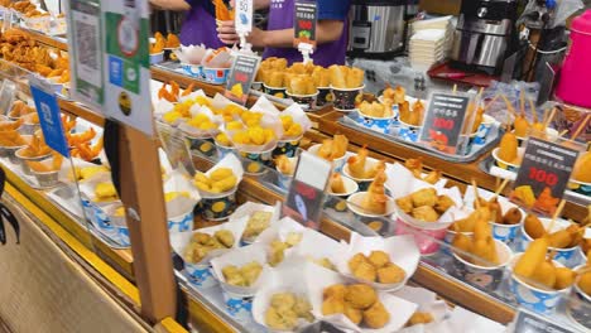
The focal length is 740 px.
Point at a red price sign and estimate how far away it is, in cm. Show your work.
Position in the image: (543, 175)
Edges: (531, 208), (556, 143)
Span in the image = √((556 − 531)² + (208 − 143)²) = 70 px
Actual span ≈ 14.0 cm
Distance from the camera = focal length × actual span / span in the image = 740 × 14.0 / 70 = 148.0 cm
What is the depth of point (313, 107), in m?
2.047
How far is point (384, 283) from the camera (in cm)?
128.8
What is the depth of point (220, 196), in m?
1.579
